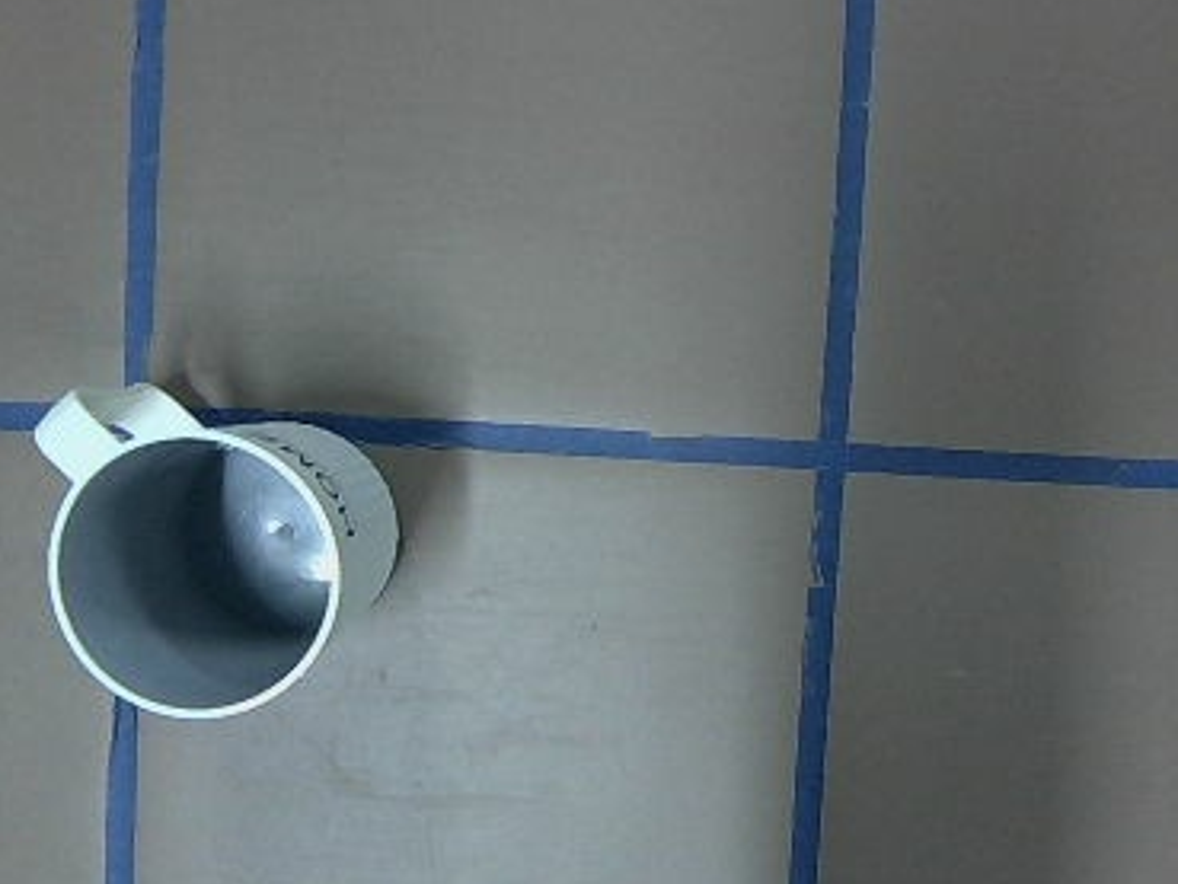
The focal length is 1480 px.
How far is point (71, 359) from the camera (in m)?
0.518
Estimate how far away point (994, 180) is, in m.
0.514
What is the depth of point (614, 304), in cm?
51.7
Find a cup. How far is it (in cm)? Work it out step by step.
Pixel: (215, 553)
Endpoints: (49, 552), (394, 552)
Size in pixels = 394 − 49 = 345 px
Real size ≈ 11.2 cm
Depth = focal length × real size ÷ size in pixels = 1480 × 11.2 ÷ 345 = 48.0 cm
